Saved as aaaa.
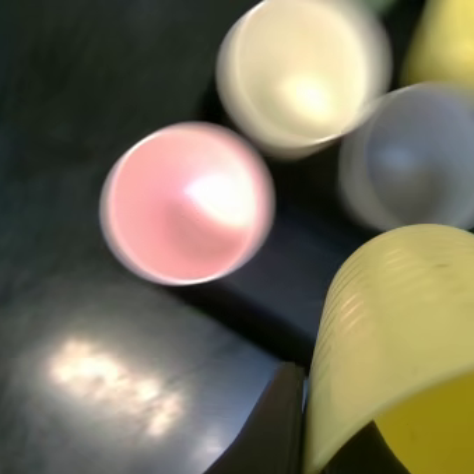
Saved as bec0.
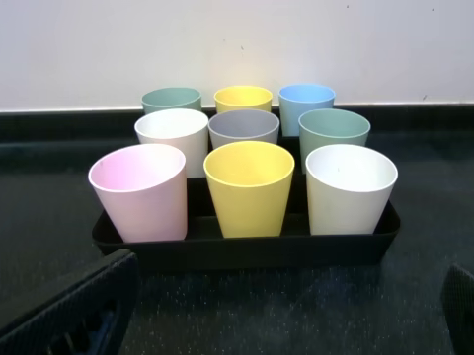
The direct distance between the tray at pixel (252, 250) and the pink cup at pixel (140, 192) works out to 99 mm.
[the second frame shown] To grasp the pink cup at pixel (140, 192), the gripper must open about 69 mm.
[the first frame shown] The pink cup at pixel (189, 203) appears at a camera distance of 225 mm.
